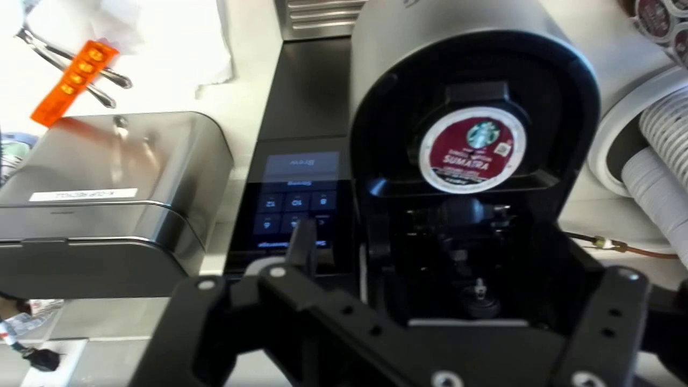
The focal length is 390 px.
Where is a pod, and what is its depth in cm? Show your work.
Pixel: (472, 150)
Edges: (418, 149), (525, 149)
Size in the image = 525 - 418 = 107 px
True size: about 5.1 cm
Depth = focal length * true size / size in the image = 390 * 5.1 / 107 = 18.6 cm
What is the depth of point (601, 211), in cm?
68.2
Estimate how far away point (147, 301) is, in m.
0.654
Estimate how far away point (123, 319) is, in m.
0.631
